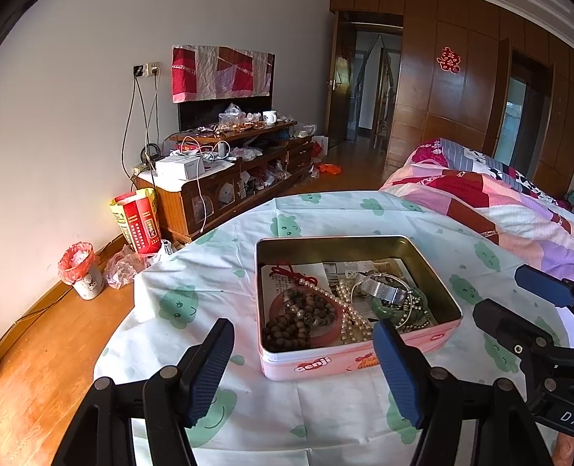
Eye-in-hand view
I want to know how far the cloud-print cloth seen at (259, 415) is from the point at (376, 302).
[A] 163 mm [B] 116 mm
A
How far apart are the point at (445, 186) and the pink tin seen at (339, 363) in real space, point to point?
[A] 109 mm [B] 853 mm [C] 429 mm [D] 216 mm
B
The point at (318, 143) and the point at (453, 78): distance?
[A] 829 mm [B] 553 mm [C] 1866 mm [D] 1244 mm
C
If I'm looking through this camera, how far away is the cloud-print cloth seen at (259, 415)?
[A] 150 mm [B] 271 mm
A
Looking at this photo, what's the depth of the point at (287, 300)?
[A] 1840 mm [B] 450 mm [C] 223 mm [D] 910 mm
C
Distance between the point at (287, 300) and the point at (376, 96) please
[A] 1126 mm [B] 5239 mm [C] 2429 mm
B
